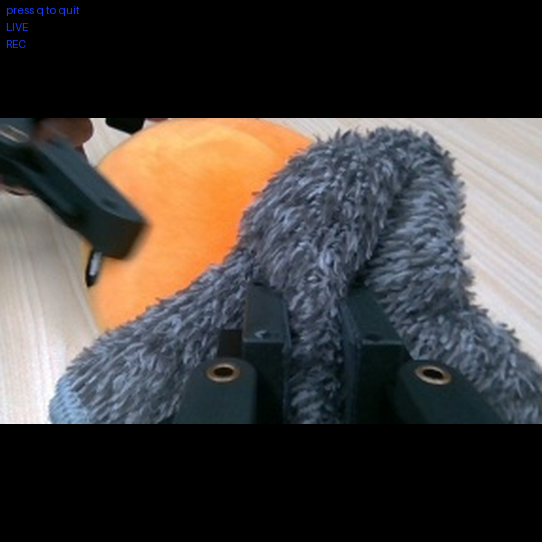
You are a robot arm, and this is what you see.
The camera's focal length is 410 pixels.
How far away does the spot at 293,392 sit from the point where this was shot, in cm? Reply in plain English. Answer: Its depth is about 8.0 cm.
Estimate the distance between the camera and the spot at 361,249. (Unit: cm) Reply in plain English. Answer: Somewhere near 9.1 cm.
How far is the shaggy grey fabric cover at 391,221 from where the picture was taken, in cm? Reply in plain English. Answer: 9.6 cm.
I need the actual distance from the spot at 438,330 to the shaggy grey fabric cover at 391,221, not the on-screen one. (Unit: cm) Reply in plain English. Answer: Estimated: 2.7 cm.
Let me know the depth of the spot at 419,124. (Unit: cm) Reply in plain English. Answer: About 34.0 cm from the camera.
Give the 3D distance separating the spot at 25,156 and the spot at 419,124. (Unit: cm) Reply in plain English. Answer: 30.6 cm or so.
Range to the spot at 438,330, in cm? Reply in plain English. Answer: 9.0 cm.
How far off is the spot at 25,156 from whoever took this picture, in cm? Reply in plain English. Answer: 12.3 cm, roughly.
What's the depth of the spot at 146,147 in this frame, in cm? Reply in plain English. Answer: 14.2 cm.
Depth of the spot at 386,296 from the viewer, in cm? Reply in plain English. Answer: The spot at 386,296 sits about 9.1 cm away.
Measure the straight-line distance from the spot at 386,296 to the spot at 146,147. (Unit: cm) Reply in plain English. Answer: Looks like 9.8 cm.
